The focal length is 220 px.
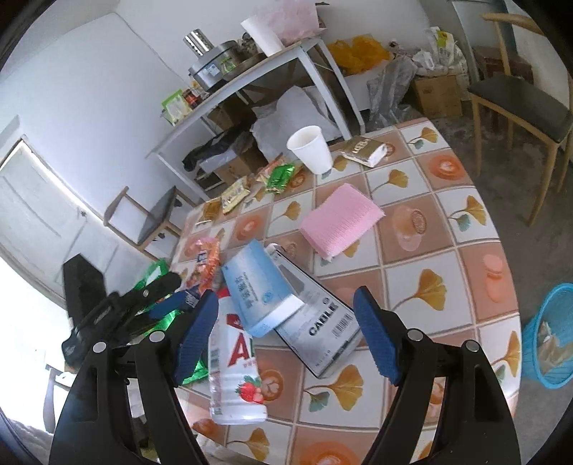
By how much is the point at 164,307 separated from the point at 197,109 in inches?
37.73

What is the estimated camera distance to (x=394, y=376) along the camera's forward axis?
62 mm

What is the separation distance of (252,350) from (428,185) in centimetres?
34.4

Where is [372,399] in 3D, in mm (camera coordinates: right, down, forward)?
(91, 166, 167)

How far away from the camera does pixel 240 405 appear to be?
0.18 meters

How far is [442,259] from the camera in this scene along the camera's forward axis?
0.694 ft

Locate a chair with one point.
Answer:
(516, 93)

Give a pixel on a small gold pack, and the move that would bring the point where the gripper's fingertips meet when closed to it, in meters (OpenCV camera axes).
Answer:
(362, 147), offset (0.146, -0.205, 0.245)

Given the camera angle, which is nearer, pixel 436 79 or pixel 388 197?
pixel 388 197

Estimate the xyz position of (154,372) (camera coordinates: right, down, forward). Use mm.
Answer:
(-45, 47, 56)

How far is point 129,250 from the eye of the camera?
1.76 meters

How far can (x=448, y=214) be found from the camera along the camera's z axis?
0.777ft

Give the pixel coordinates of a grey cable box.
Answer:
(319, 326)

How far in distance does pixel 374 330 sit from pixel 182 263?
0.56 meters

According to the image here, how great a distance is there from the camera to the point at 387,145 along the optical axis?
38.1 cm

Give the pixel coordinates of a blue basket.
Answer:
(548,343)

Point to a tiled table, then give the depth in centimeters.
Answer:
(448,250), 21.2 centimeters

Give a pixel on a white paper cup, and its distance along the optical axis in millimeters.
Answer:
(312, 147), 381 millimeters

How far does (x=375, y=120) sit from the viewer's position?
1.00 m

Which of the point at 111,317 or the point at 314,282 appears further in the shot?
the point at 314,282

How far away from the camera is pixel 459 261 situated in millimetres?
197

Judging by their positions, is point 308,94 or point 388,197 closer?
point 388,197

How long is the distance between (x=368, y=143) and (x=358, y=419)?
16.80 inches
